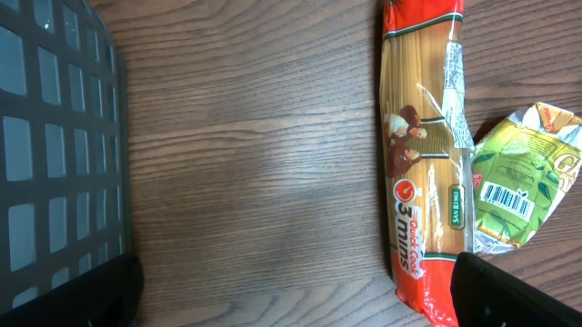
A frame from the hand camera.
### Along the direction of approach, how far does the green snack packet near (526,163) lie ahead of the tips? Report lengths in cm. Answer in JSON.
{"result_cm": 14.1}

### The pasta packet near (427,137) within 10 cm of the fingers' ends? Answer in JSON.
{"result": false}

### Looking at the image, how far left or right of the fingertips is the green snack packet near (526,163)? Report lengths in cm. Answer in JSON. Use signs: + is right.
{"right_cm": 18.8}

